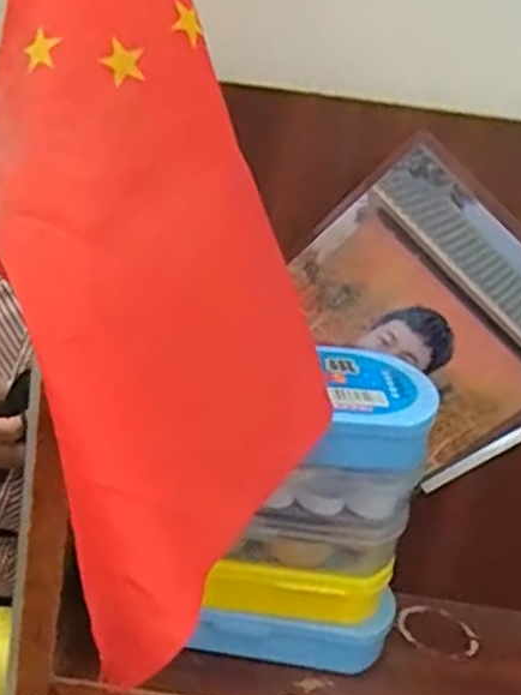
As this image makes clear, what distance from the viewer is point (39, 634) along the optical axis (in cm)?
31.8

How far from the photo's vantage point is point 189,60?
0.884 ft

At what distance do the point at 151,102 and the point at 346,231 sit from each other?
0.13 m

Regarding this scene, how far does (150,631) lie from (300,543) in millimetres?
119

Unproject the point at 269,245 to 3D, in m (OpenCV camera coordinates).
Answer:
(0.003, -0.039, 0.304)

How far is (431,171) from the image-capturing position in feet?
1.13

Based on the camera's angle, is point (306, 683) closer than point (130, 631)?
No

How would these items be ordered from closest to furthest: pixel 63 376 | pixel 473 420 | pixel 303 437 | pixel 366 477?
pixel 63 376 < pixel 303 437 < pixel 366 477 < pixel 473 420

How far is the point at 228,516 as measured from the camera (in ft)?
0.89

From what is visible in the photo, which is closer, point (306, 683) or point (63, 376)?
point (63, 376)

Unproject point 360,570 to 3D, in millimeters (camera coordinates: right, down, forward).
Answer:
(43, 99, 364)

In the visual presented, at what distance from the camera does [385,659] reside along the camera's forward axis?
0.38 meters

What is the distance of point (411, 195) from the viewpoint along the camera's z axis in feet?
1.15

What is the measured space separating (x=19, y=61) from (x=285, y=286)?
12.5cm

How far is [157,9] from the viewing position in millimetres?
261

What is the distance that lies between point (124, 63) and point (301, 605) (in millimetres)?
237

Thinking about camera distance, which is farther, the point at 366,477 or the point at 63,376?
the point at 366,477

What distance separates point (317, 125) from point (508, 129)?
83 millimetres

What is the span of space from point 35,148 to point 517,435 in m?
0.27

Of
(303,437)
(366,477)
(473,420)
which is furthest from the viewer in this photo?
(473,420)

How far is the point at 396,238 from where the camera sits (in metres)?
0.36

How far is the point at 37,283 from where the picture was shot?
247mm

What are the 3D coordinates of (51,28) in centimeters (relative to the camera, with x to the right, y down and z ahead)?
(-6.9, -10.5, 25.5)
